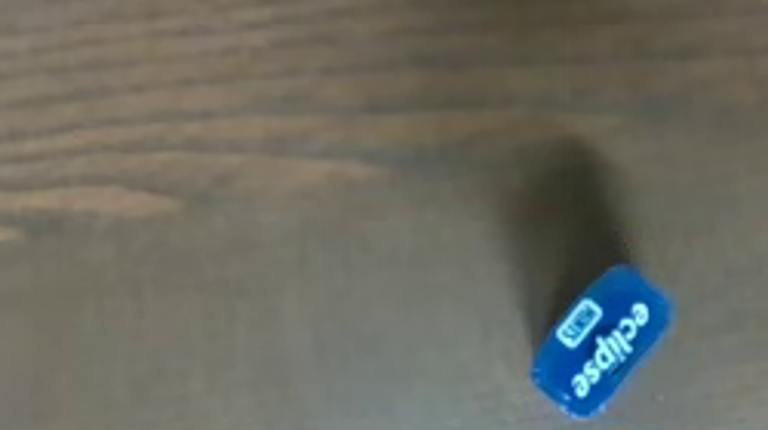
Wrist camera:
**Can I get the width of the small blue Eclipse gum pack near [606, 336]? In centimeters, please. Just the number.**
2.1

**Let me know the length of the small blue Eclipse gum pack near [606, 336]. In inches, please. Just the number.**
1.5

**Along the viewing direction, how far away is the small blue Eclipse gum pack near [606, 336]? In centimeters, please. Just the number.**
25.4

